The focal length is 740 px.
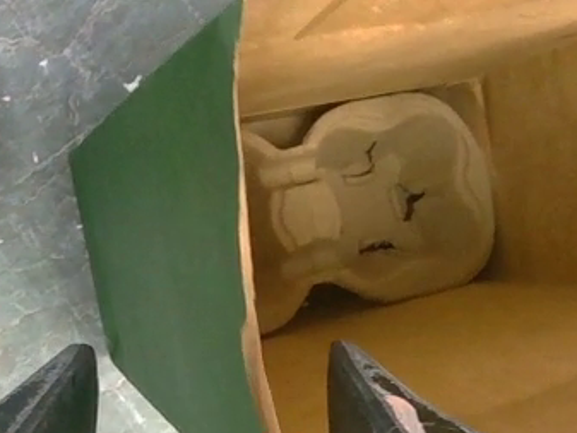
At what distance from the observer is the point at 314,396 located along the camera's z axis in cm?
25.5

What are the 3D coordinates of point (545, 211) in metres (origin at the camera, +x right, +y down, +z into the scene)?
(0.122, -0.002, 0.368)

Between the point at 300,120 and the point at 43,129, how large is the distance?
0.13m

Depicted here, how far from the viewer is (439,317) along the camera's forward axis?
34.5 centimetres

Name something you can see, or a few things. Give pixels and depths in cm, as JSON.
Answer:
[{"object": "pulp carrier", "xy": [372, 199], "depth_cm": 40.4}]

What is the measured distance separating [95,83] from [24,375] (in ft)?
0.51

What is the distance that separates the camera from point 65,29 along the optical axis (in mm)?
374

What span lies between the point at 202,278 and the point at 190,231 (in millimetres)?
12

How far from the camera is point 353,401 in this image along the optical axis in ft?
0.37

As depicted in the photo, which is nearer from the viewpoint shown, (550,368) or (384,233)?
(550,368)

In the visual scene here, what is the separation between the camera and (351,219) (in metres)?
0.40

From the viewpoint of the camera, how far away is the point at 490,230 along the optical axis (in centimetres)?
40.6

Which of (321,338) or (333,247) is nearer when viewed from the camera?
(321,338)

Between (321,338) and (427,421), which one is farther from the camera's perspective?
(321,338)

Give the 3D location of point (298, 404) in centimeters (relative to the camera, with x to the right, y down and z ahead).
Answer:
(0.3, 6.4, 24.8)

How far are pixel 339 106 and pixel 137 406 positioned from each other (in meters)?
0.19

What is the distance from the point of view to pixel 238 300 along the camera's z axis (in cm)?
15.0

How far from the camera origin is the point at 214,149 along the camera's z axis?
151 mm
